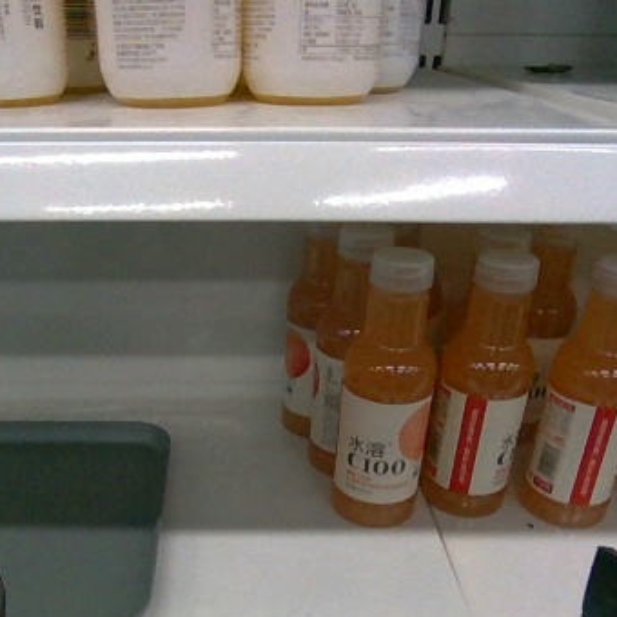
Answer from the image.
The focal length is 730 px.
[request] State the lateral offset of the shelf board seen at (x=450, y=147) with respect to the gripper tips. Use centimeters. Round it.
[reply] Lining my fingers up with the shelf board seen at (x=450, y=147) takes a sideways move of 7 centimeters right.
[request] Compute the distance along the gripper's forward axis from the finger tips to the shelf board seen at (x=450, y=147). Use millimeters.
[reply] The gripper's remaining advance to be level with the shelf board seen at (x=450, y=147) is 207 millimeters.
